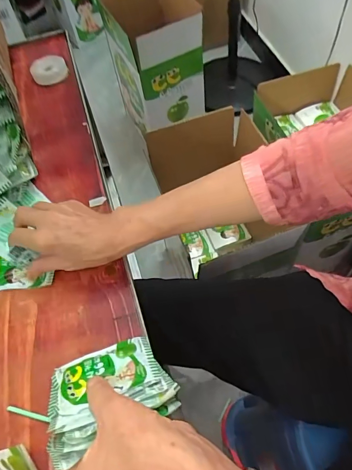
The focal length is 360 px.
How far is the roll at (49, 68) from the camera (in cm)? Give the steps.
Endpoints: (29, 70), (69, 70)
Real size ≈ 7.5 cm
Size in pixels = 69 − 29 = 40 px
Depth = focal length × real size ÷ size in pixels = 360 × 7.5 ÷ 40 = 67.5 cm
